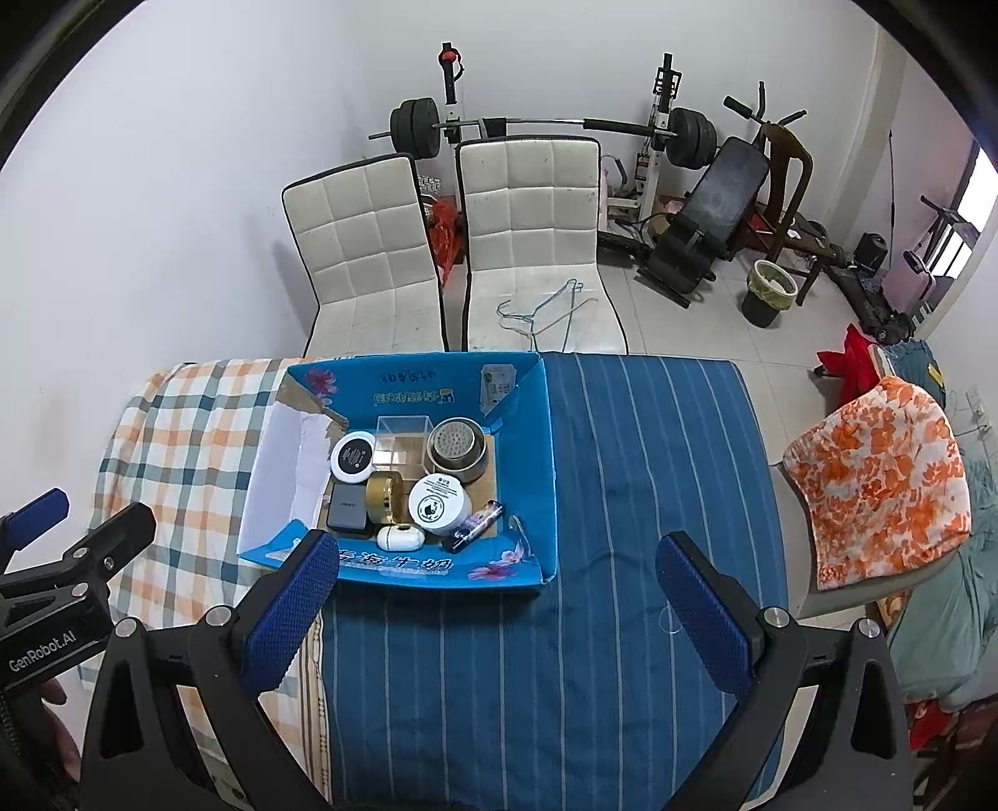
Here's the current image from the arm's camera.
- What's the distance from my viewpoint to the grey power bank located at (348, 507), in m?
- Approximately 0.443 meters.
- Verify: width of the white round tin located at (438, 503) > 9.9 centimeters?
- Nope
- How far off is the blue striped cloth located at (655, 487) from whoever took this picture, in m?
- The blue striped cloth located at (655, 487) sits about 0.470 meters away.
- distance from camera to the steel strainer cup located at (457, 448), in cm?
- About 44.1 centimeters.
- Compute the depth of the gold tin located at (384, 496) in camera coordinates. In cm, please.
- About 42.1 centimeters from the camera.
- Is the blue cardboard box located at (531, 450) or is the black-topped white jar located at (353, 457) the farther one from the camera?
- The black-topped white jar.
